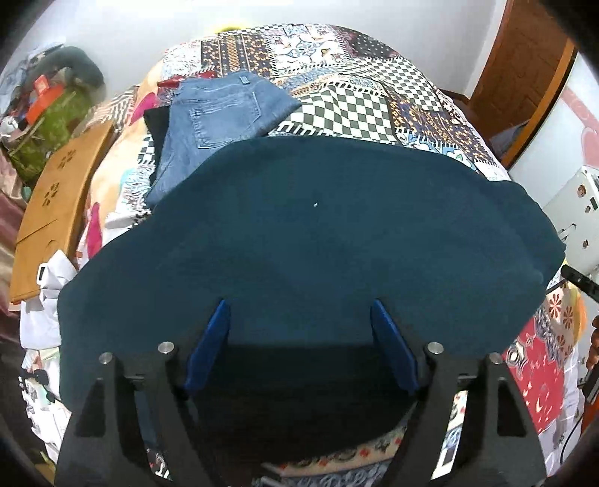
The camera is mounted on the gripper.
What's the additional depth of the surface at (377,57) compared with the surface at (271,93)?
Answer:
125 millimeters
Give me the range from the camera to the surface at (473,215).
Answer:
164 millimeters
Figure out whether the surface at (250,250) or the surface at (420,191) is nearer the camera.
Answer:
The surface at (250,250)
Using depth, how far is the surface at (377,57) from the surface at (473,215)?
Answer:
529 millimeters
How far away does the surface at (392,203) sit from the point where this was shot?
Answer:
162 millimeters
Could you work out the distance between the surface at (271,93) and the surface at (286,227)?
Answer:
273 millimeters
